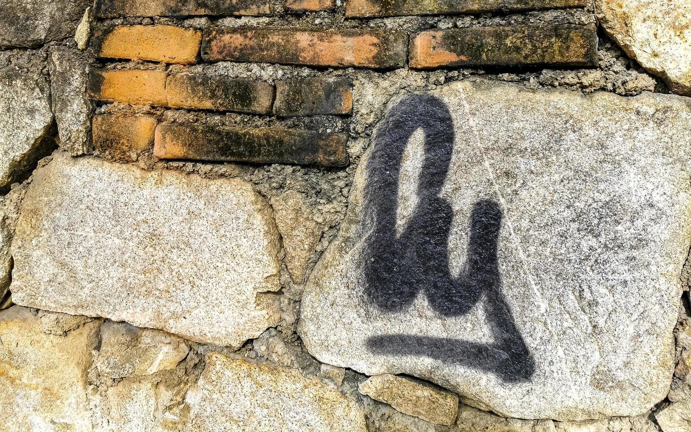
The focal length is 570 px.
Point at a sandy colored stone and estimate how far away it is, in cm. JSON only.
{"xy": [147, 250], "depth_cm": 66.4}
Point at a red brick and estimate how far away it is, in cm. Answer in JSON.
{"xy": [308, 46], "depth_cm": 60.3}
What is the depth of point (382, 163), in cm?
59.8
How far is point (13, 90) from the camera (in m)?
0.684
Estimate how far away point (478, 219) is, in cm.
56.7
